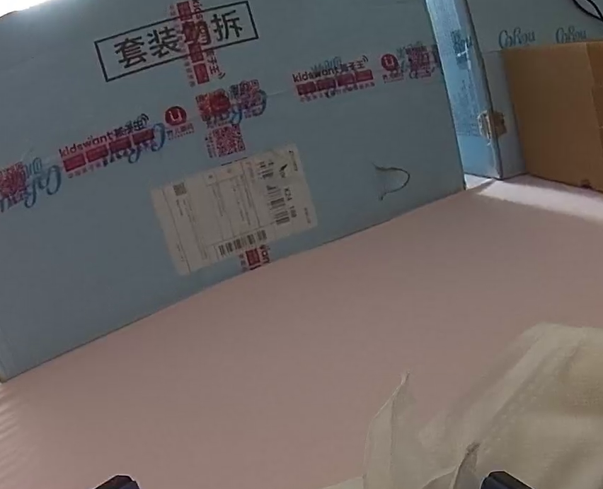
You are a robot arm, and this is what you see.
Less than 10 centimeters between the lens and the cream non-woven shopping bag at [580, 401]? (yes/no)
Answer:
No.
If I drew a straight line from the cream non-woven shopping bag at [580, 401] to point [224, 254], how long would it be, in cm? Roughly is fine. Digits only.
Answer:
33
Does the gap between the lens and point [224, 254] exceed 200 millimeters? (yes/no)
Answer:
Yes.
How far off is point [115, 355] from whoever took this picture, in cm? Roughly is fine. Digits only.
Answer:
36
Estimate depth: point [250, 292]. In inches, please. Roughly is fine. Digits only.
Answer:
16
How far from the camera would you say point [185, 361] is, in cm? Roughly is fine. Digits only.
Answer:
32
